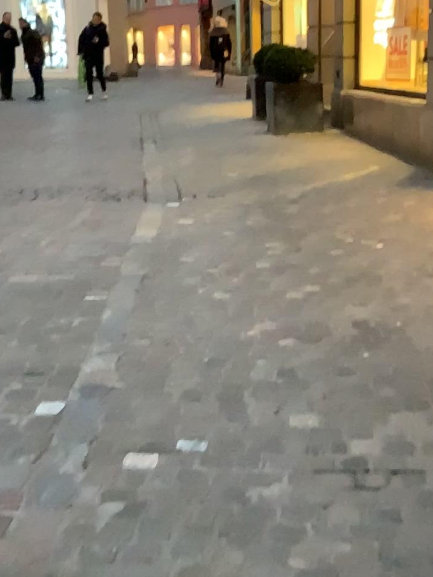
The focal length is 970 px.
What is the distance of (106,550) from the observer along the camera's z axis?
92.7 inches

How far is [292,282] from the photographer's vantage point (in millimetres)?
4605

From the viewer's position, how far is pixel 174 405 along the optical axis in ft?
10.6

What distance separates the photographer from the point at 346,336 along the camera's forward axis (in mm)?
3858

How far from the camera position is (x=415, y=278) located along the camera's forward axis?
15.3ft

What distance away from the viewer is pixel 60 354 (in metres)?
3.69

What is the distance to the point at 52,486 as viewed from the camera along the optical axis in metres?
2.67

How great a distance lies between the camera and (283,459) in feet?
9.25

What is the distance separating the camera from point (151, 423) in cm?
308
